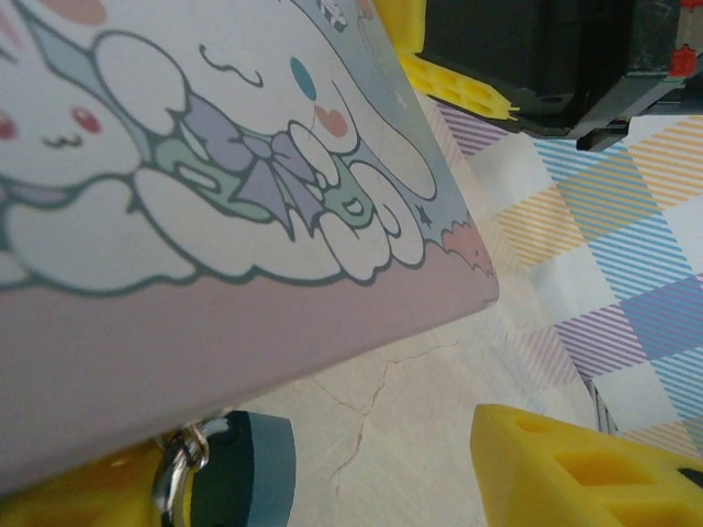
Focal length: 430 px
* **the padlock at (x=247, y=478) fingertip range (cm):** 2.3
